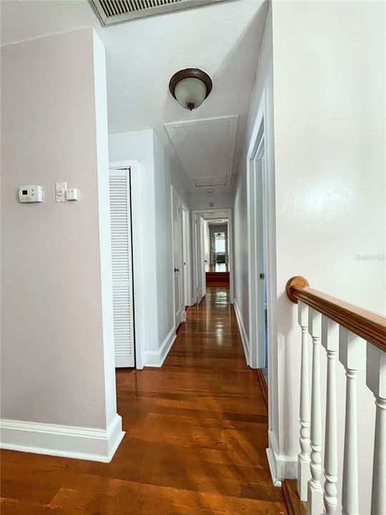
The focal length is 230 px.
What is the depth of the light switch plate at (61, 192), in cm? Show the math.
Endpoints: (60, 182), (60, 202)
Actual size: about 11.3 cm
Size in the image = 202 - 182 = 20 px
Distance from the camera = focal length * actual size / size in the image = 230 * 11.3 / 20 = 129.9 cm
